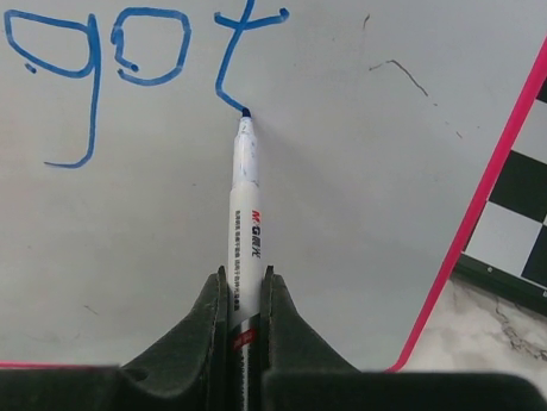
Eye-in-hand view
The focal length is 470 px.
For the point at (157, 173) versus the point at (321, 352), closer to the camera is the point at (321, 352).
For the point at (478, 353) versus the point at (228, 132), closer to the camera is the point at (228, 132).
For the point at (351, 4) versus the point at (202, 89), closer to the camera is the point at (351, 4).
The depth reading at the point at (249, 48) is 154 mm.
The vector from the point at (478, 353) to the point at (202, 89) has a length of 248 mm.
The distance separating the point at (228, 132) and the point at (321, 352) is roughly 109 mm.
